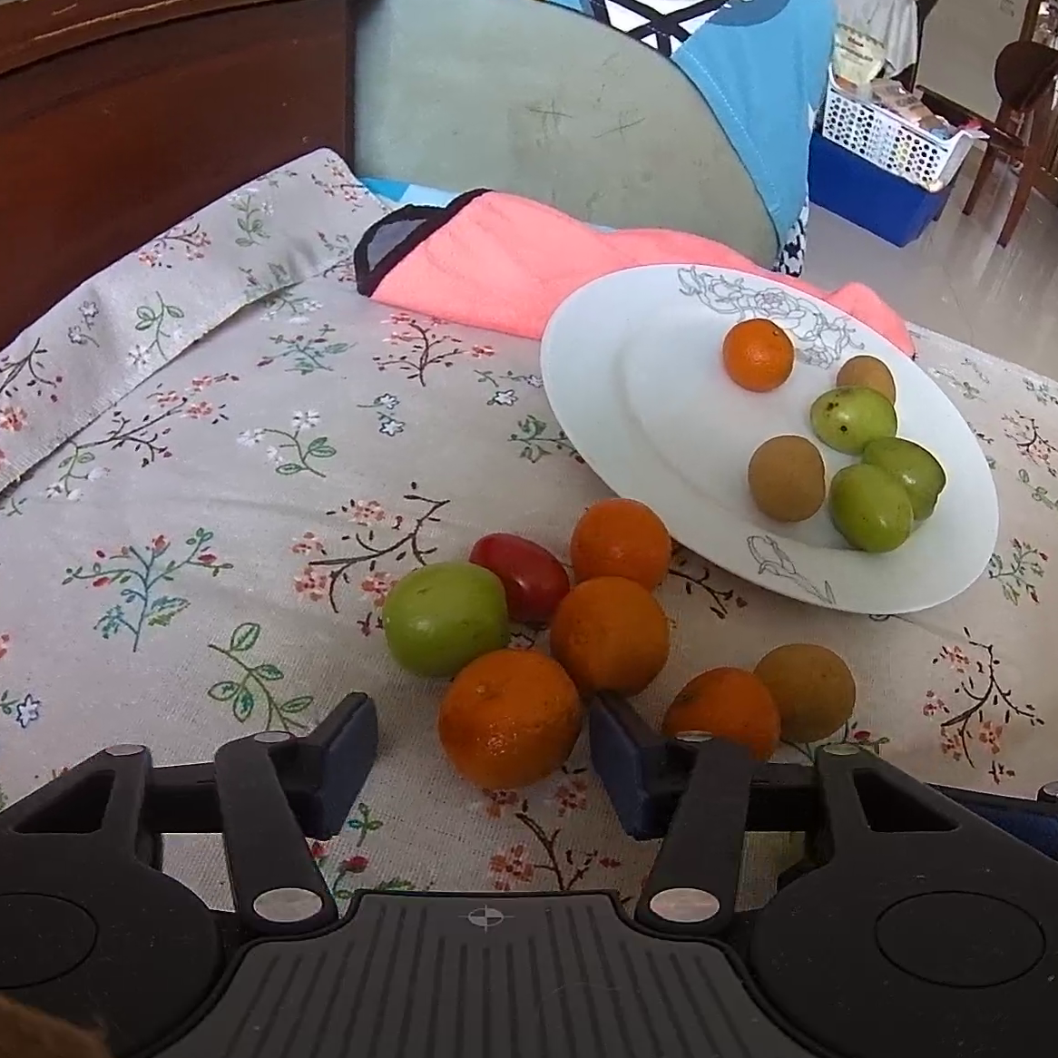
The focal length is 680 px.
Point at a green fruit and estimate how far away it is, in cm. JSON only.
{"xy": [444, 615], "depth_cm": 16.5}
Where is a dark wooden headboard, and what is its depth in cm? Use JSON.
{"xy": [51, 165], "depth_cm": 21.2}
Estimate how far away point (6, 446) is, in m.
0.211
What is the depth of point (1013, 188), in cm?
167.3
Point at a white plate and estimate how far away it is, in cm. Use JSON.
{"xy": [635, 382], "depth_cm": 26.1}
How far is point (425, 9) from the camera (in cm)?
35.4
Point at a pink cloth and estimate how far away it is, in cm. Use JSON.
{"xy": [499, 267], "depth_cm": 29.9}
